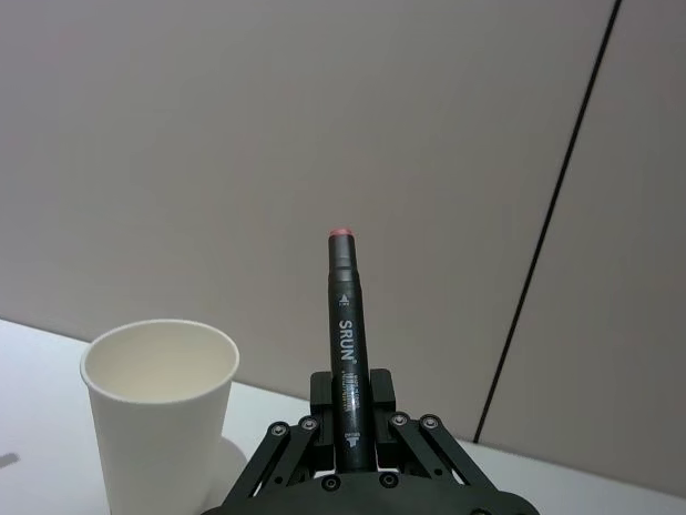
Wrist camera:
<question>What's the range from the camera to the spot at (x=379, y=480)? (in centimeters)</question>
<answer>About 11.3 cm.</answer>
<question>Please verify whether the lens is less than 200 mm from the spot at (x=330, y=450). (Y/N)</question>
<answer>Y.</answer>
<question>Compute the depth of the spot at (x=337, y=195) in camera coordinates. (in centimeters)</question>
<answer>About 36.2 cm.</answer>
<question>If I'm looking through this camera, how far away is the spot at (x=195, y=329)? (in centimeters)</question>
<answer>About 30.2 cm.</answer>
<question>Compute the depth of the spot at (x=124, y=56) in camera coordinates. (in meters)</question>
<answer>About 0.353 m.</answer>
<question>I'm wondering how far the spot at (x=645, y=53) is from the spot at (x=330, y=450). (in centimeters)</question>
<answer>About 32.3 cm.</answer>
